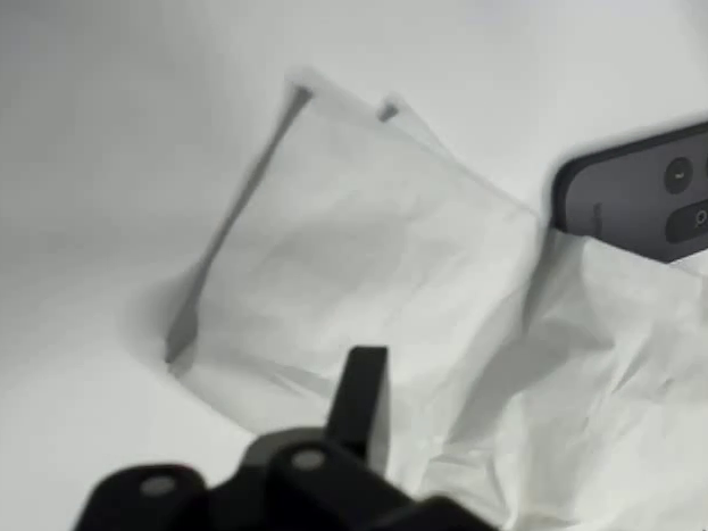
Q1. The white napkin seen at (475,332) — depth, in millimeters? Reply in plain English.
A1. The white napkin seen at (475,332) has a depth from the camera of 279 millimeters.

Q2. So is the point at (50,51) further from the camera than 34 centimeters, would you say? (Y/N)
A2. N

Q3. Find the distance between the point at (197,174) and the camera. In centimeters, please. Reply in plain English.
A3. The z-distance from the camera to the point at (197,174) is 22.7 centimeters.

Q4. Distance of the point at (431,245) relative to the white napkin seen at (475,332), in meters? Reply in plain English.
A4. A straight line from the white napkin seen at (475,332) to the point at (431,245) would be 0.038 meters long.

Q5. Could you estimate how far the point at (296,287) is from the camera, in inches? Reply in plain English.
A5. The point at (296,287) sits 9.8 inches from the camera.

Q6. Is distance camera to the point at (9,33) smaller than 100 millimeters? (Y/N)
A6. N

